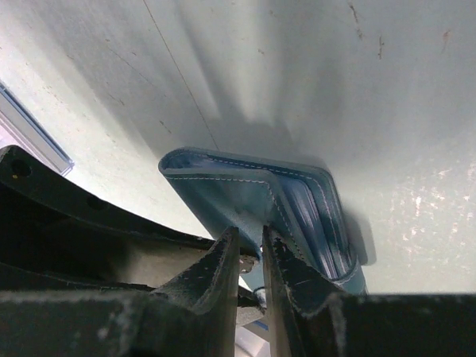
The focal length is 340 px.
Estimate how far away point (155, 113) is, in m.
0.154
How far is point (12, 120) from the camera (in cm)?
26.3
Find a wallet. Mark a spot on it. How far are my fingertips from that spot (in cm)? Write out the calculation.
Where the fingertips would meet: at (251, 231), depth ≈ 14.9 cm
Wallet: at (263, 195), depth ≈ 13.0 cm
Forward = object depth - fingertip depth = 13.0 - 14.9 = -1.9 cm
Right of the fingertips ≈ 0.5 cm
Down from the fingertips ≈ -1.6 cm
Total distance = sqrt(forward^2 + right^2 + down^2) = sqrt((-1.9)^2 + 0.5^2 + (-1.6)^2) = 2.5 cm
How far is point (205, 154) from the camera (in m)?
0.151
